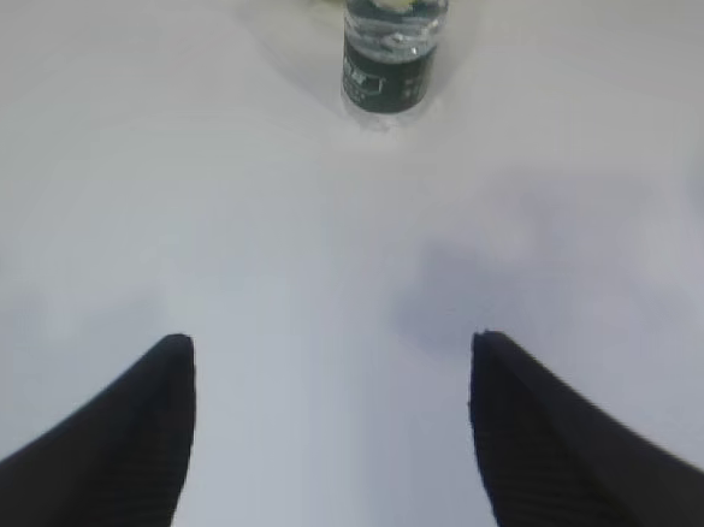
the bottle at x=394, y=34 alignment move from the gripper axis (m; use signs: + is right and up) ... [0.036, 0.050]
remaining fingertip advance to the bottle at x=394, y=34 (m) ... 0.242
